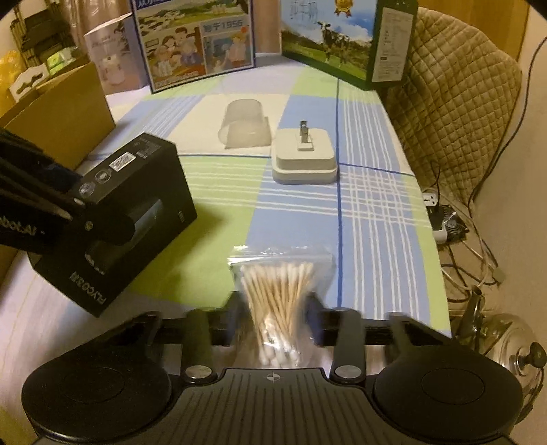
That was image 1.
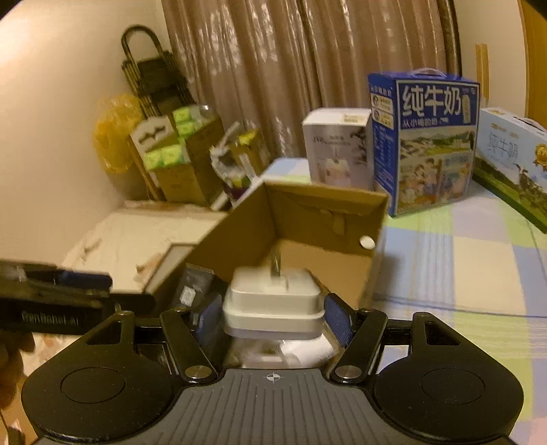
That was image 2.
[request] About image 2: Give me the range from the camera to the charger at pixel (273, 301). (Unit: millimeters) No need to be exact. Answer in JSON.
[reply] {"value_mm": 123}
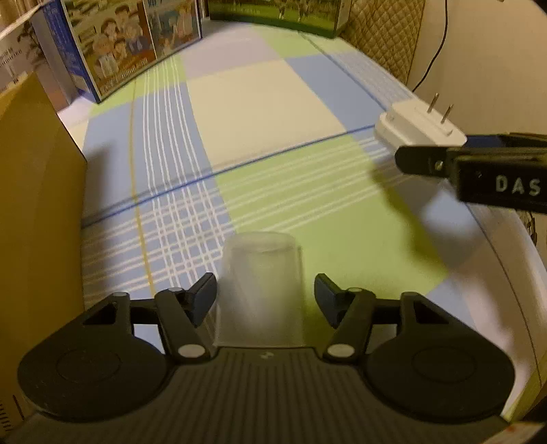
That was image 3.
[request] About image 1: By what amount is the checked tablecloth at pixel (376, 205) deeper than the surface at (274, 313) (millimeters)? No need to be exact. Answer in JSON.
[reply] {"value_mm": 95}
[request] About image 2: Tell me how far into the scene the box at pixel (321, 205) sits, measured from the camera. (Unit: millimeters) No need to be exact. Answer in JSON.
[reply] {"value_mm": 398}
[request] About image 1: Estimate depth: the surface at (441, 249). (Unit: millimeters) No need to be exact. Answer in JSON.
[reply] {"value_mm": 553}
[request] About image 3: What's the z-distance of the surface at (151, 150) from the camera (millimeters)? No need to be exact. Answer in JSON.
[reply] {"value_mm": 237}
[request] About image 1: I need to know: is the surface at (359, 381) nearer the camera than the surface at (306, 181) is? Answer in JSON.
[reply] {"value": true}
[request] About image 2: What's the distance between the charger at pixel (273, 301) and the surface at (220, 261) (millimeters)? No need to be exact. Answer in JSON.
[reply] {"value_mm": 258}
